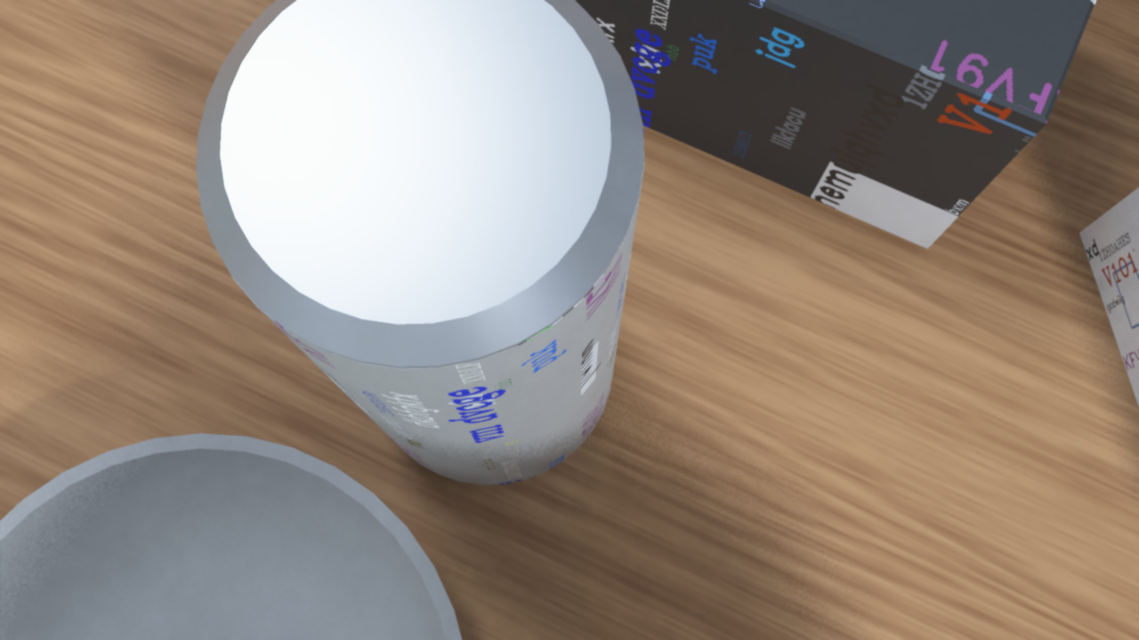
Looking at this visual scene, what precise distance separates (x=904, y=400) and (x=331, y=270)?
16.7 centimetres

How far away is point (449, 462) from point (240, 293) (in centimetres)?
7.8

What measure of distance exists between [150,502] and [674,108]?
0.453 feet

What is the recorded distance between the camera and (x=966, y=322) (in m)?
0.273

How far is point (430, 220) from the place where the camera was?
0.139 metres

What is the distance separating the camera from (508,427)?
190mm

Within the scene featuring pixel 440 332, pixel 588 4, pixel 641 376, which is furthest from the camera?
pixel 641 376

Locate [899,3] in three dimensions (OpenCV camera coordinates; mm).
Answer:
(57, -55, 211)

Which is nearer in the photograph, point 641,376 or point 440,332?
point 440,332

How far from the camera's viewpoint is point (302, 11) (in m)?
0.145

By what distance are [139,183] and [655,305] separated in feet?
0.399

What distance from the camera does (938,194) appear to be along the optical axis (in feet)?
0.816

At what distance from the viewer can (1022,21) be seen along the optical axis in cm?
21.0

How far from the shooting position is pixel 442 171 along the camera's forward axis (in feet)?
0.459

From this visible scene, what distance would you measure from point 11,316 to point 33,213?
0.024 metres

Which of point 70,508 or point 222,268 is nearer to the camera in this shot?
point 70,508

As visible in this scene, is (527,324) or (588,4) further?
(588,4)

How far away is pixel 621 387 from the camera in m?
0.270

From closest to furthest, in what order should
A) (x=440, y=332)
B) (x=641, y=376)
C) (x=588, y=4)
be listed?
1. (x=440, y=332)
2. (x=588, y=4)
3. (x=641, y=376)

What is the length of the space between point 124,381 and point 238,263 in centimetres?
14.5

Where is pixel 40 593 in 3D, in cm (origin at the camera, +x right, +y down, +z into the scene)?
(-10.7, 5.5, 24.8)

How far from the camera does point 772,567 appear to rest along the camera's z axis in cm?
26.1

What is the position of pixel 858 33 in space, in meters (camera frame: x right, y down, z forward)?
(0.049, -0.049, 0.210)
